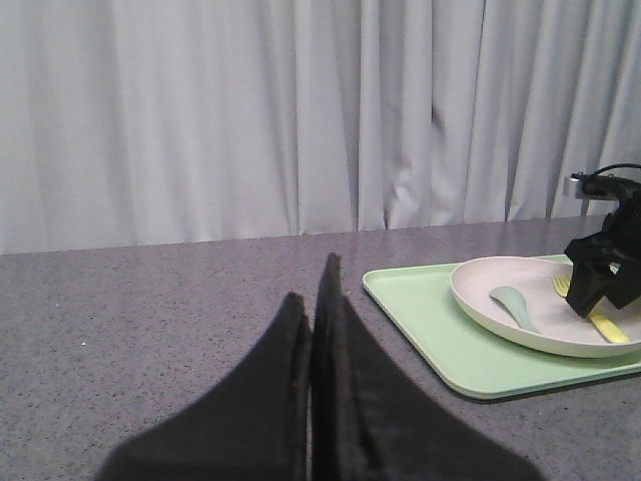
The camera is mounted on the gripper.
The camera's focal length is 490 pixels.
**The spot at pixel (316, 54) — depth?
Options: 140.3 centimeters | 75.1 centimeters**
75.1 centimeters

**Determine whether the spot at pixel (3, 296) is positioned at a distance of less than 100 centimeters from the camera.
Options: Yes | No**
Yes

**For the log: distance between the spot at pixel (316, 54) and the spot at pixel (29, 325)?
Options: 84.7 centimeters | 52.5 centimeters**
52.5 centimeters

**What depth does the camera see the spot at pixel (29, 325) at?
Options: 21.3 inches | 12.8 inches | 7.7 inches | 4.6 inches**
21.3 inches

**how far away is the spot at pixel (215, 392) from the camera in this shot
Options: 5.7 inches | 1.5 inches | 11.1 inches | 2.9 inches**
2.9 inches

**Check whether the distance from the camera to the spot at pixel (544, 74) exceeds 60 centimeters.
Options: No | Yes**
Yes

